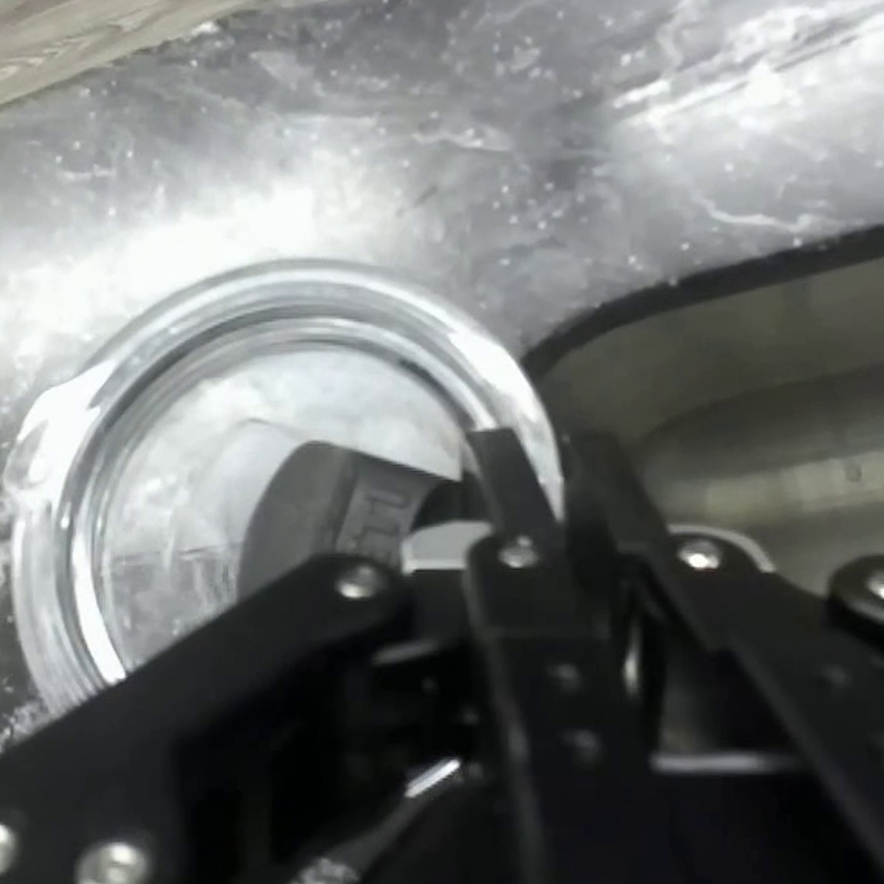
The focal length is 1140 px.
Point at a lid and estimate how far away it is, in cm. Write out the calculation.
Pixel: (302, 351)
Edges: (15, 542), (503, 349)
Size in the image = √((503 − 15)² + (542 − 349)²) = 525 px
Real size ≈ 9.7 cm
Depth = focal length × real size ÷ size in the image = 1140 × 9.7 ÷ 525 = 21.1 cm
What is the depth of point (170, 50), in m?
0.248
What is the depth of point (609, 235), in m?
0.197
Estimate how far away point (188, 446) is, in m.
0.215
